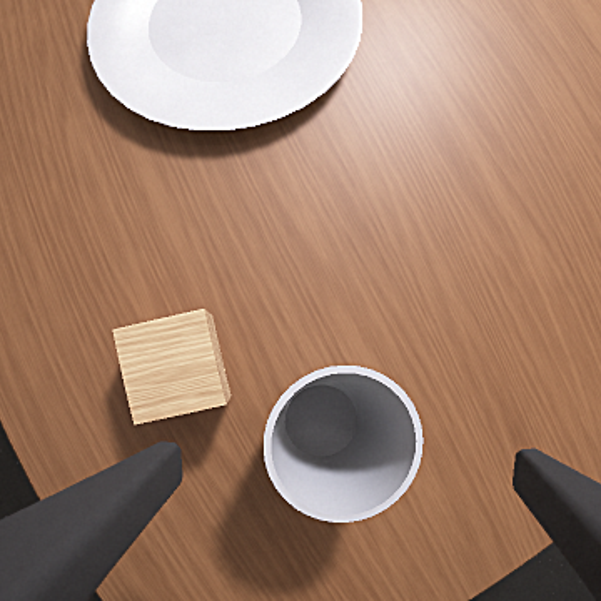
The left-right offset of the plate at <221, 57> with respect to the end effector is 0.079 m to the left.
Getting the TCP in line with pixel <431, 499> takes 0.048 m to the right and 0.077 m down.
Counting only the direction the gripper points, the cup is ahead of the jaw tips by 0.129 m.
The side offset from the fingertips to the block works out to 0.080 m to the left.
